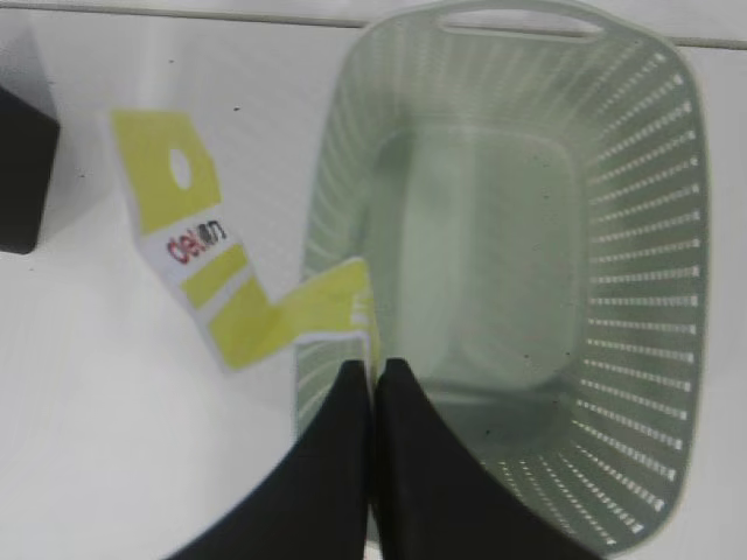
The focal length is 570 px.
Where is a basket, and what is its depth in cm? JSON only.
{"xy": [511, 175], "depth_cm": 31.0}
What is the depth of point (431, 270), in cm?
30.5
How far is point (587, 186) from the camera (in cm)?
29.6
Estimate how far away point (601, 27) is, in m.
0.233
